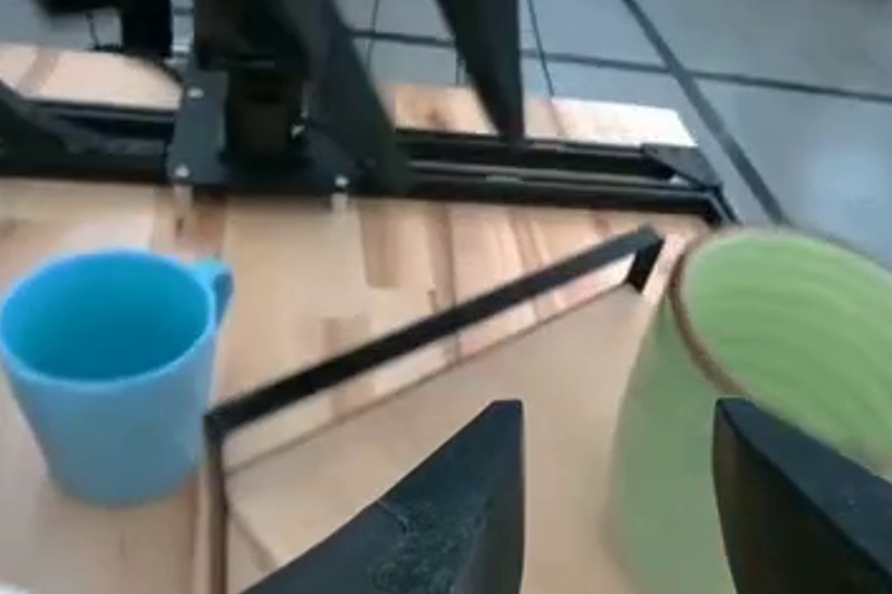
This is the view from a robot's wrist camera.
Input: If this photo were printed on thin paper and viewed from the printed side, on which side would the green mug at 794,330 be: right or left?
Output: right
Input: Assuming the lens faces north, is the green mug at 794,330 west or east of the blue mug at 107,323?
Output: east
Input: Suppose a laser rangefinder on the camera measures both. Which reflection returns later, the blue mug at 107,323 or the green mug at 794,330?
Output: the blue mug
